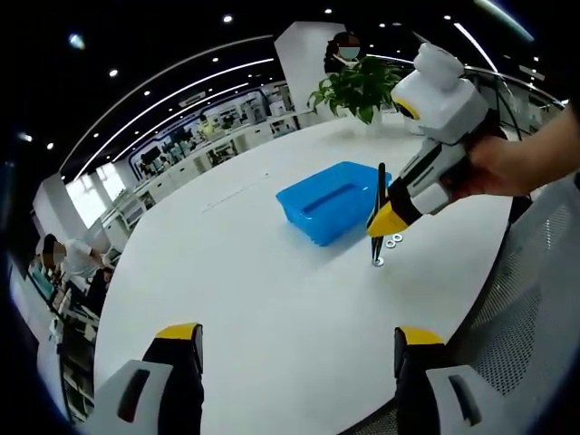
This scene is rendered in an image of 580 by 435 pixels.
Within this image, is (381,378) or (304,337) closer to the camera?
(381,378)

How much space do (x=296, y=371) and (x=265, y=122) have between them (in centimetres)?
288.1

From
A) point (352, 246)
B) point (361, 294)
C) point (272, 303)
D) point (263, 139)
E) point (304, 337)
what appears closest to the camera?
point (304, 337)

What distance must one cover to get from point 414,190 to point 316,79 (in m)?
3.064

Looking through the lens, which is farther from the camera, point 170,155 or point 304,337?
point 170,155

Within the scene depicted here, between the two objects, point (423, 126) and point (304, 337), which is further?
point (304, 337)

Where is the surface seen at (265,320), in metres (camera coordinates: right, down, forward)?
(-0.041, 0.108, 0.213)

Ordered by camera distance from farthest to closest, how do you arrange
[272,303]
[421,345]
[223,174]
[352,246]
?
1. [223,174]
2. [352,246]
3. [272,303]
4. [421,345]

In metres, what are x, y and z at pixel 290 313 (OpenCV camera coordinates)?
(-0.011, 0.097, 0.213)

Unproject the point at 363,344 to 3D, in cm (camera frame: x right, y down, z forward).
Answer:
(6.4, 11.3, 16.0)

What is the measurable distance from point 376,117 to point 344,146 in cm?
21.2

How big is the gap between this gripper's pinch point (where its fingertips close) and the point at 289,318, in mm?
102

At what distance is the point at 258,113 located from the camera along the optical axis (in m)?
2.679

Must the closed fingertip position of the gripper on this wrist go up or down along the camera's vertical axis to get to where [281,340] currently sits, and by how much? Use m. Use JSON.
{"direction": "down", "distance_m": 0.062}

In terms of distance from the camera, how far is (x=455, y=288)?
0.162m

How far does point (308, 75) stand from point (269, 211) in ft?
9.869

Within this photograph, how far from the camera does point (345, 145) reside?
61.2 cm

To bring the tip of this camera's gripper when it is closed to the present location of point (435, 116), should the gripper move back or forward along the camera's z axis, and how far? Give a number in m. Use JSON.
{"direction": "back", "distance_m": 0.020}

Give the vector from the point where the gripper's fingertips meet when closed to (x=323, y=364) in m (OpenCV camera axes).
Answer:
(0.021, 0.074, 0.040)

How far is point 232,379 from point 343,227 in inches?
10.04

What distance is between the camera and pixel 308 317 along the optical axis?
202 millimetres

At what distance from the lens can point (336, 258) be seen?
0.257 meters

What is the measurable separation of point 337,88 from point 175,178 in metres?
2.404

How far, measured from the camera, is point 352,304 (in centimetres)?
19.9

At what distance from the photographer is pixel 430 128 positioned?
0.372ft

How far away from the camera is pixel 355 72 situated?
488mm

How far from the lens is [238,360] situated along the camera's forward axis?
0.177 meters
